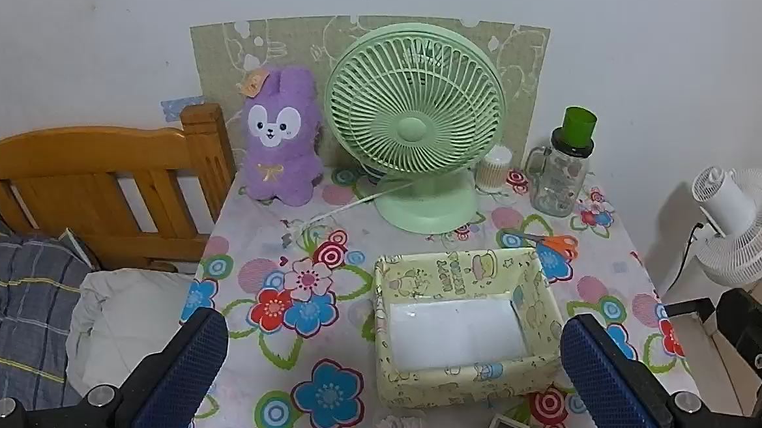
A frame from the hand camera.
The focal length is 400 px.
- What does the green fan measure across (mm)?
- 213 mm
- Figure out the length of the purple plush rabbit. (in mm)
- 221 mm
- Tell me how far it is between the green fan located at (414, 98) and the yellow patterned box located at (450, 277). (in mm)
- 218 mm
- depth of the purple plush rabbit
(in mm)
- 604 mm
